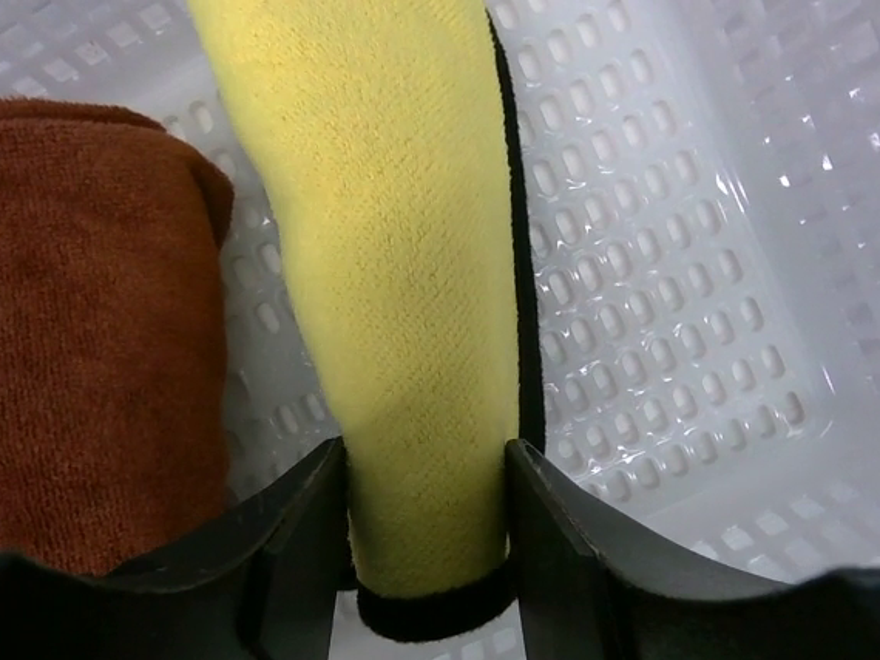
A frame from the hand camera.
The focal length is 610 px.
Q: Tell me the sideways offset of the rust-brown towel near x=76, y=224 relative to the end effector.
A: Left 7.7 cm
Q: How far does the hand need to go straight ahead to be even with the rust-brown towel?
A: Approximately 3.0 cm
